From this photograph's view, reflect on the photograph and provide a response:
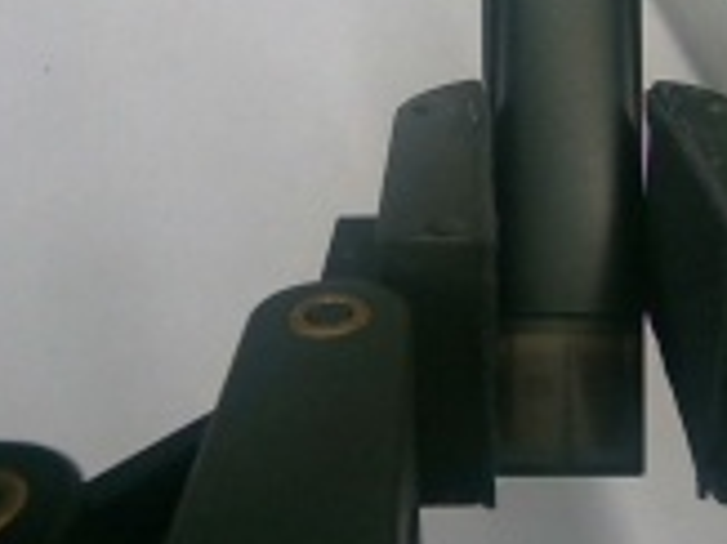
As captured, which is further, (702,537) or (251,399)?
(702,537)

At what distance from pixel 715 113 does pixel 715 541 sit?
78mm

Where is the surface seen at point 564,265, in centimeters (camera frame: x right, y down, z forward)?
(2.1, -0.1, 10.0)

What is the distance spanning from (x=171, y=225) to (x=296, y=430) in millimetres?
120

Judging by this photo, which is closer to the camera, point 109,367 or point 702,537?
point 702,537

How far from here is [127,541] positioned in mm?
72

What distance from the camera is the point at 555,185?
10.1 centimetres

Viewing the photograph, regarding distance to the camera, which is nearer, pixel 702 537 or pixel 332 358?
pixel 332 358

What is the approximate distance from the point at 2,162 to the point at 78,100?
18 mm

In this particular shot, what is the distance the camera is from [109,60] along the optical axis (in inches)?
7.60

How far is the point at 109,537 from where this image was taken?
0.231 ft

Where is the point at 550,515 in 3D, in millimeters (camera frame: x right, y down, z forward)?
(29, 38, 151)

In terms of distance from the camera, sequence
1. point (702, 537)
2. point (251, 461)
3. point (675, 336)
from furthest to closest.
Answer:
point (702, 537) → point (675, 336) → point (251, 461)

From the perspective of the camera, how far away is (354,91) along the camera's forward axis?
0.592 feet

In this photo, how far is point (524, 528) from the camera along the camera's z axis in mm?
152

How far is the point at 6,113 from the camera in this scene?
19.4 centimetres

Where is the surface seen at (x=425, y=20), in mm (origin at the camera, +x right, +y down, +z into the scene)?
(12, -48, 182)

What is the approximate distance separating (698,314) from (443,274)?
23 mm

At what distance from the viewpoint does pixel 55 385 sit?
0.574 feet

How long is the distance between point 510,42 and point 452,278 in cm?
4.0

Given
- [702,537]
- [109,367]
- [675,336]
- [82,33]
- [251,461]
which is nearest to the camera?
[251,461]

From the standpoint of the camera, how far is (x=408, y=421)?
0.217 feet

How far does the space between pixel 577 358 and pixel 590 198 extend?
0.056 ft
